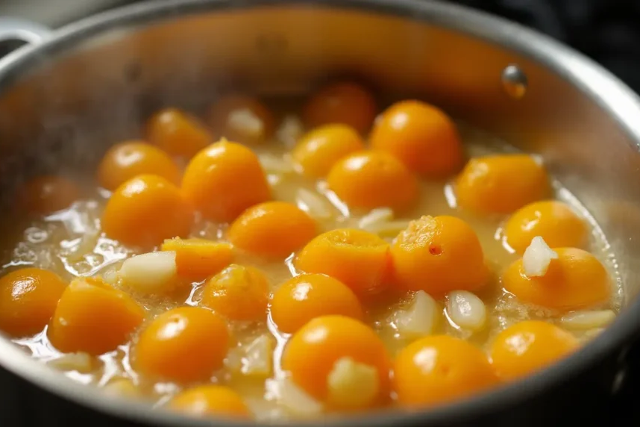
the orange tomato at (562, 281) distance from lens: 34 cm
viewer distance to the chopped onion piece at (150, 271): 34 cm
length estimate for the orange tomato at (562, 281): 3 cm
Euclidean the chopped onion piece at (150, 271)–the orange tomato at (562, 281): 12 cm
